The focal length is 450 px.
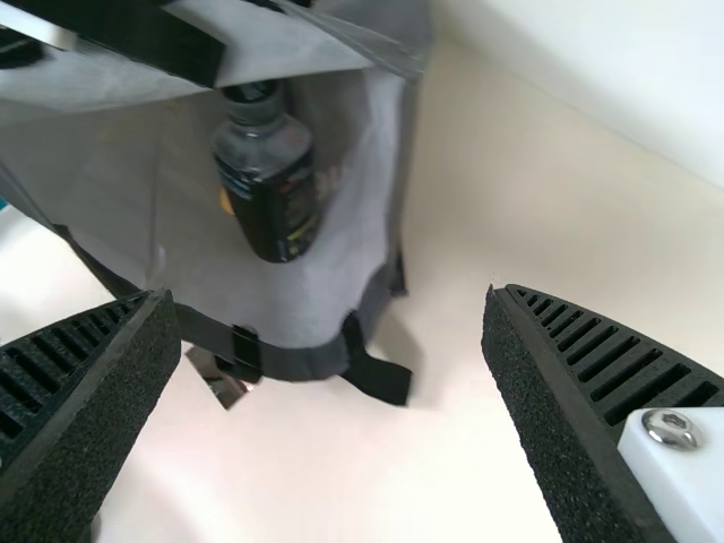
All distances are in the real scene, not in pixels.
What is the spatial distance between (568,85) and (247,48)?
33.3 cm

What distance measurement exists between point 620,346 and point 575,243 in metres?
0.333

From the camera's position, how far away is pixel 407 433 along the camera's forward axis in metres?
0.349

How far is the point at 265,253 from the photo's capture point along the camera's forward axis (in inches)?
15.44

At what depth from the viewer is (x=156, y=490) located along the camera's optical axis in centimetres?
36.4

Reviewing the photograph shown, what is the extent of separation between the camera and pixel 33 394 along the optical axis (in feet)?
0.242

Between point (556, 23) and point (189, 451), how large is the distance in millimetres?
485

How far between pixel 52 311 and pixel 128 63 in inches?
13.58

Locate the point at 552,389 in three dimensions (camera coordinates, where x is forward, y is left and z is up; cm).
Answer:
(7.6, -3.3, -2.0)

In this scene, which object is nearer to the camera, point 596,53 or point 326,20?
point 326,20

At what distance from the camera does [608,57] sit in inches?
14.57

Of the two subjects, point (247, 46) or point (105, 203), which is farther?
point (105, 203)

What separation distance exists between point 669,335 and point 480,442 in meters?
0.171

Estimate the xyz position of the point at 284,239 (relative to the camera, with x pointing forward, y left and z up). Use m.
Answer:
(0.375, 0.066, 0.027)

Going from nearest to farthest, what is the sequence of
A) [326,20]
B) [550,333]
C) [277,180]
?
[550,333] < [326,20] < [277,180]

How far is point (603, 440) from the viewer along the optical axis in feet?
0.213

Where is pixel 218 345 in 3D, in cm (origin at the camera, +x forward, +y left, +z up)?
(29.7, 9.6, -5.0)

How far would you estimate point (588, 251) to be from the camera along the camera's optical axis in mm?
380

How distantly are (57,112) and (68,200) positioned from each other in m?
0.058

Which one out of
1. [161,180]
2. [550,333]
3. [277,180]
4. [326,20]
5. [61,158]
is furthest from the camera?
[161,180]

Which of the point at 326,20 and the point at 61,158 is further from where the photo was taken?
the point at 61,158

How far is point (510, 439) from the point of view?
1.100ft

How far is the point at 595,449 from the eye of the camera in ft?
0.208
